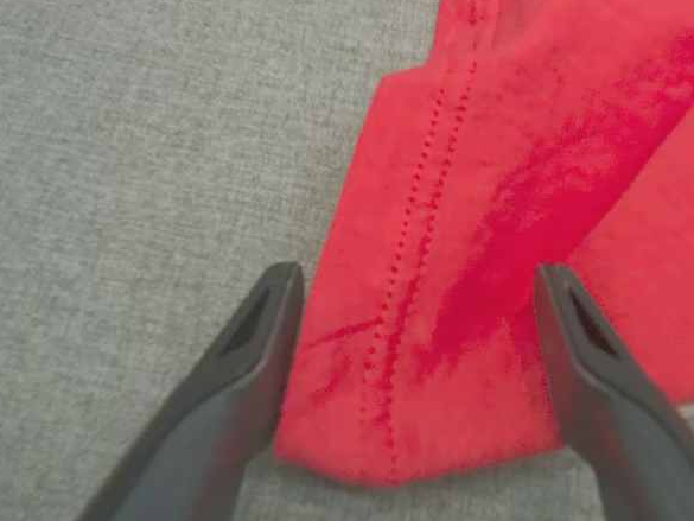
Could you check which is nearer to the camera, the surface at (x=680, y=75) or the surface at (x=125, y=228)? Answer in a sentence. That would be the surface at (x=125, y=228).
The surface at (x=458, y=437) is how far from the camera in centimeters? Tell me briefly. Roughly 10 cm from the viewpoint.
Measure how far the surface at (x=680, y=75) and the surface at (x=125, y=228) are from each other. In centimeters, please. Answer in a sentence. It's about 14 cm.
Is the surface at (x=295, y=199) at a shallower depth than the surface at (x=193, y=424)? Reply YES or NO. NO
